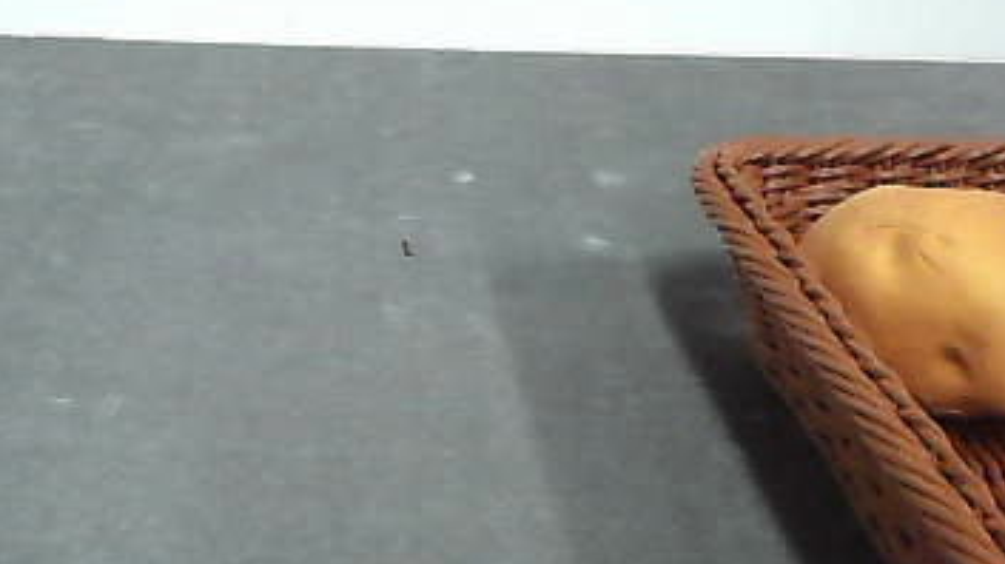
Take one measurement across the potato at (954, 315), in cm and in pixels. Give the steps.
Actual size ≈ 6.4 cm
Endpoints: (951, 414), (960, 192)
Apparent size = √((960 − 951)² + (414 − 192)²) = 222 px
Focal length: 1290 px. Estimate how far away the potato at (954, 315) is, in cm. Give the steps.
Depth = focal length × actual size / apparent size = 1290 × 6.4 / 222 = 37.2 cm
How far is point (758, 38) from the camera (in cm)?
75.0
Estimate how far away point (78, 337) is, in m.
0.444
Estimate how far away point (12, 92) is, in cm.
67.0
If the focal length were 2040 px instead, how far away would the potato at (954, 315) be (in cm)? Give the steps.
Depth = focal length × actual size / apparent size = 2040 × 6.4 / 222 = 58.8 cm
